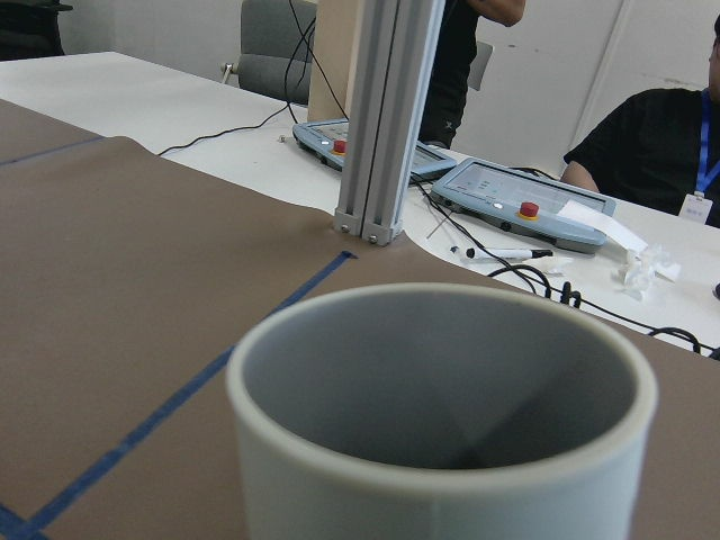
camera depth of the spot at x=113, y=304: 40.8 centimeters
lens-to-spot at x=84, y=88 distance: 119.6 centimeters
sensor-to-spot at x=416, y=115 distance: 47.3 centimeters
